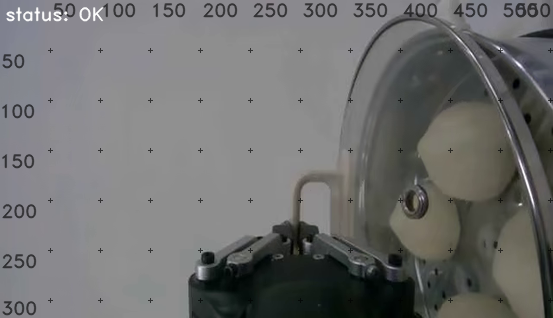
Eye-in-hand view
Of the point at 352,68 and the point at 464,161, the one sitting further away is the point at 352,68.
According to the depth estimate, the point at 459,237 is 11 inches from the camera.
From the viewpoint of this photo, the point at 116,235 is 21 inches away.
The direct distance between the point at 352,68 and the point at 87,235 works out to 24 inches.
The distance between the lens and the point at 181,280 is 21 inches.
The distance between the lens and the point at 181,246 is 21 inches.
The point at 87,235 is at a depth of 21 inches.
